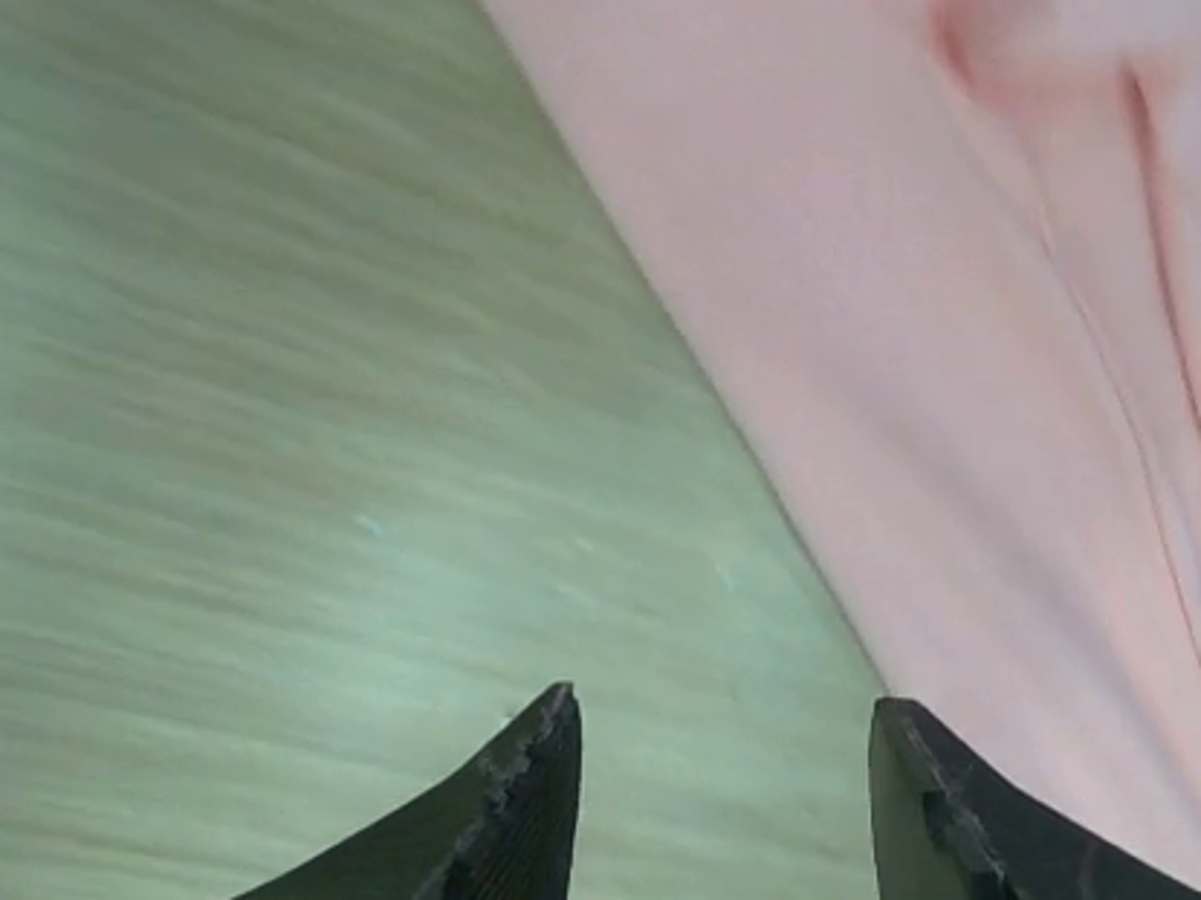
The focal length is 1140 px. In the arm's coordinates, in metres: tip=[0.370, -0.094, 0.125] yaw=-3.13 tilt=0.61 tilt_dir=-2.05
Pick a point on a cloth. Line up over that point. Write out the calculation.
Cloth: pixel (1118, 247)
Where the gripper would land: (572, 487)
Offset right in the image: about 0.132 m
Offset up in the image: about 0.049 m
Image right, in the arm's axes = (cos(yaw), sin(yaw)) = (cos(-3.13), sin(-3.13)) = (-1.000, -0.012)
Image up, in the arm's axes = (-sin(yaw), cos(yaw)) = (0.012, -1.000)
Move = offset right * image right + offset up * image up = 0.132 * (-1.000, -0.012) + 0.049 * (0.012, -1.000) = (-0.131, -0.051) m
Goal = tip + move = (0.370, -0.094) + (-0.131, -0.051) = (0.239, -0.145) m
Distance to move = sqrt((-0.131)^2 + (-0.051)^2) = 0.141 m
Already lined up (within 0.02 m)? 0.141 >= 0.02, so no
